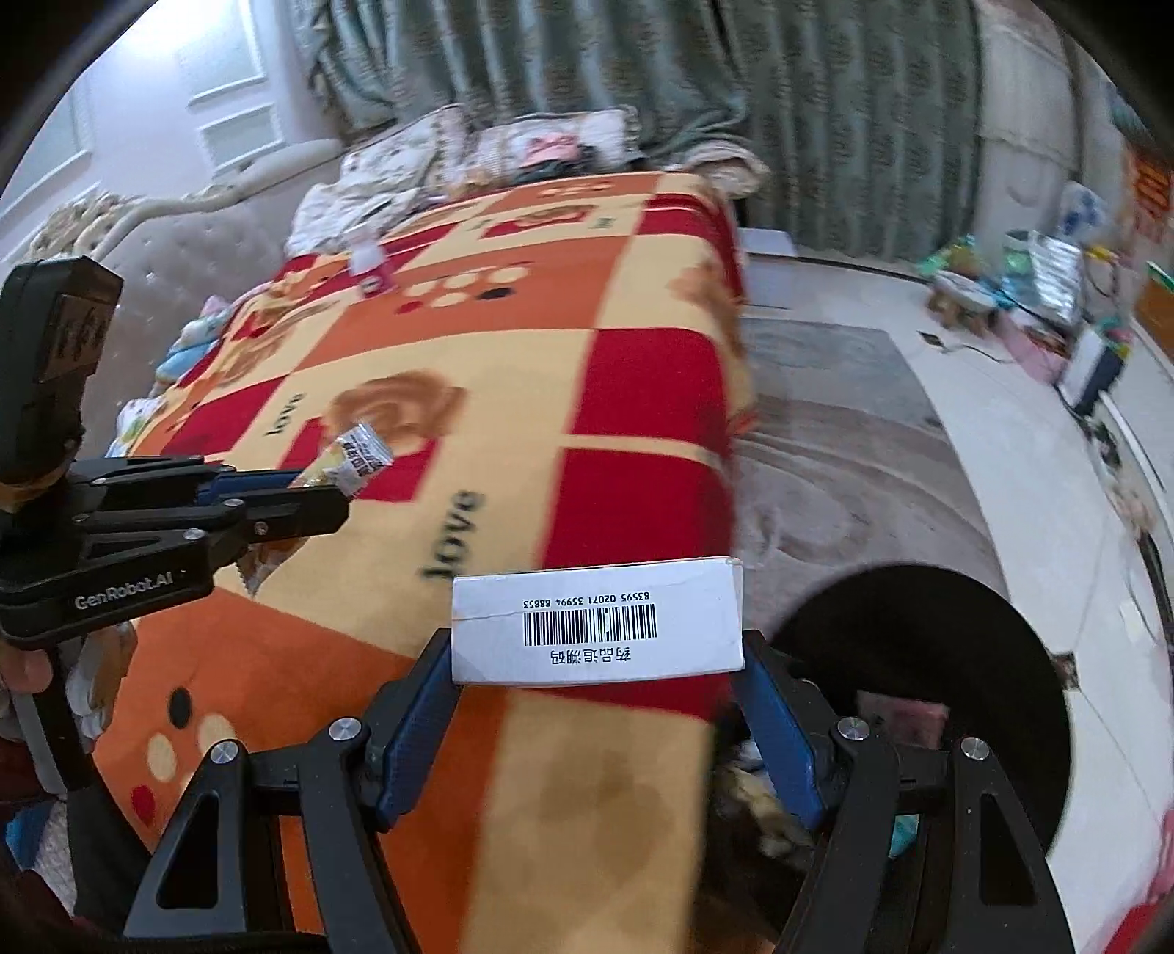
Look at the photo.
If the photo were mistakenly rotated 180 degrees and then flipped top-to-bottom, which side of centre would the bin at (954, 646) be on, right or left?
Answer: left
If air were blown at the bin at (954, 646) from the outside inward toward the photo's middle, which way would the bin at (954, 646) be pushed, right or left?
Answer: left
